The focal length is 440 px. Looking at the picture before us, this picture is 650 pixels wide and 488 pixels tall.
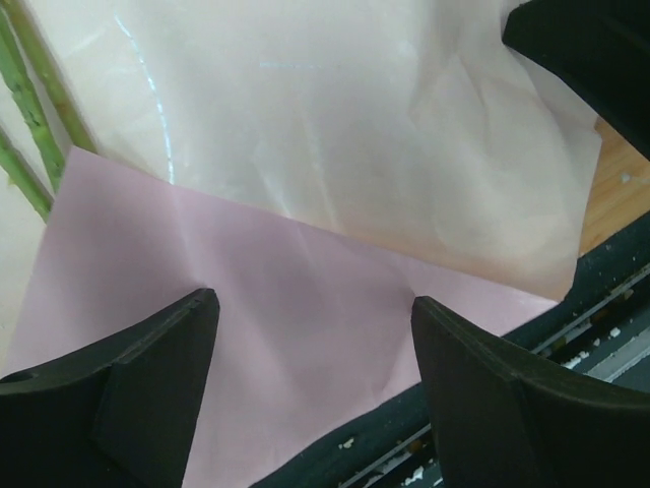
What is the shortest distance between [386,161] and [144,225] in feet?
0.288

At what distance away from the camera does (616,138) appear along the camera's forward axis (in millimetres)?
190

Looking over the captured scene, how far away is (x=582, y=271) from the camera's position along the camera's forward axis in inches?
7.95

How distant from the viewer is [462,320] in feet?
0.385

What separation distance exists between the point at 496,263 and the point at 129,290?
0.456 feet

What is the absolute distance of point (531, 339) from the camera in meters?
0.197

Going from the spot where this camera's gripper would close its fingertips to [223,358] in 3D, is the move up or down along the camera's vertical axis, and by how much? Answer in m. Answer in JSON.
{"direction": "down", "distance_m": 0.020}

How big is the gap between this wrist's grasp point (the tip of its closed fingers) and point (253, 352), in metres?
0.026

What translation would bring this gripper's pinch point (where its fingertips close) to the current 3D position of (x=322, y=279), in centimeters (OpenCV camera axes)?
(0.5, -0.7, 0.9)

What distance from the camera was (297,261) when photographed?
156mm

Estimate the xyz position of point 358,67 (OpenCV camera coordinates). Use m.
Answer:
(0.012, -0.063, 0.158)

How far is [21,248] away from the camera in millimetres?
135

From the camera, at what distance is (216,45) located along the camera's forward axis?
0.146m

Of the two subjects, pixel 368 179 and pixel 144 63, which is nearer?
pixel 144 63

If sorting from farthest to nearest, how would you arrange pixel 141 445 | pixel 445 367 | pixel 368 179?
pixel 368 179 → pixel 445 367 → pixel 141 445

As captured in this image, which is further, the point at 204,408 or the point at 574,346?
the point at 574,346

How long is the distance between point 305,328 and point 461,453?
0.071 meters

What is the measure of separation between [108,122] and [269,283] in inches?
2.95

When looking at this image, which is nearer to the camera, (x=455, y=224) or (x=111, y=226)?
(x=111, y=226)

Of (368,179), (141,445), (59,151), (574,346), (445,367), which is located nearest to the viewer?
(141,445)

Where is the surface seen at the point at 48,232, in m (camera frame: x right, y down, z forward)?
(-0.089, -0.004, 0.136)

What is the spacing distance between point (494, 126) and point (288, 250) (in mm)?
94

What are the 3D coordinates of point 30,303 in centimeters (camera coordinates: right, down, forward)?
(-9.5, 1.9, 13.7)

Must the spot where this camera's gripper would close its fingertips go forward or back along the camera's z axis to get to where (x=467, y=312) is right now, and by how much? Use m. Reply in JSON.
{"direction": "forward", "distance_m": 0.028}

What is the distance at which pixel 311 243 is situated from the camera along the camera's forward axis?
157 millimetres

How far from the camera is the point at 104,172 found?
0.140 metres

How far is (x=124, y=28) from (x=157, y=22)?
1.1cm
